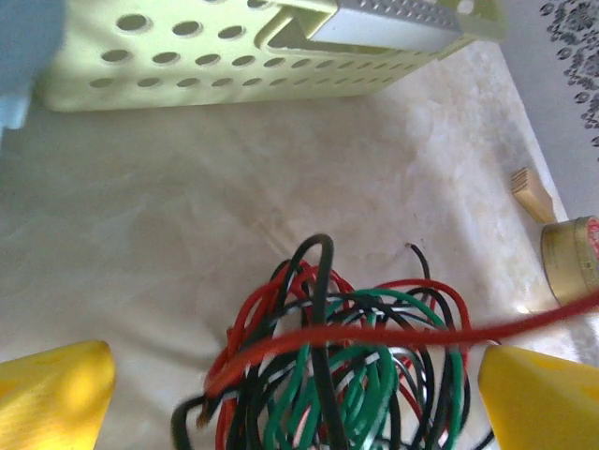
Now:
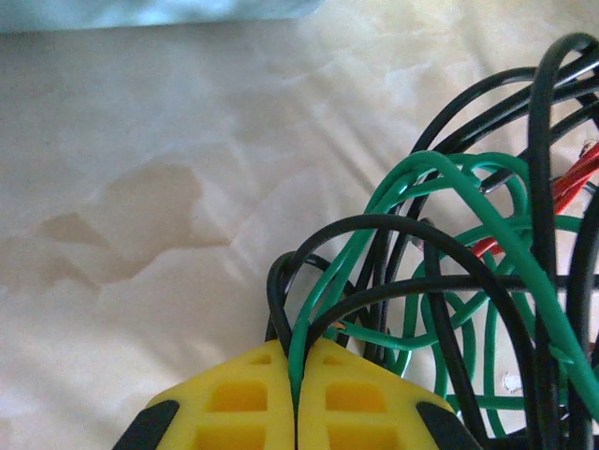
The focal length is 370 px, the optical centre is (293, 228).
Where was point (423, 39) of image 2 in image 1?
[135, 182]
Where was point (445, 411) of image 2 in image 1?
on the gripper
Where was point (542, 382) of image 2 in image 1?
on the gripper
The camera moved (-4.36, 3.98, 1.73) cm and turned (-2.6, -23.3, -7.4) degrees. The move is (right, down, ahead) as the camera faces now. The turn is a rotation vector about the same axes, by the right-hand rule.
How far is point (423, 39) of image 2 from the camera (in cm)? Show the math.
In image 1: (135, 182)
Lens distortion: small
Without the rotation = (135, 182) rotated by (2.6, 23.3, 7.4) degrees = (301, 160)
Disparity in x = 301 - 423 = -122 px
Pixels from centre = 301 - 293 = 8 px
Depth = (focal length * move right - pixels from centre * move ahead) / disparity = (370 * (-4.36) - 8 * 1.73) / (-122) = (-1613.2 - 13.84) / (-122) = -1627.04 / (-122) = 13.3 cm
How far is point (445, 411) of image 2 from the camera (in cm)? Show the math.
In image 1: it moves with the camera, so can't triangulate
Estimated depth ≈ 6.2 cm
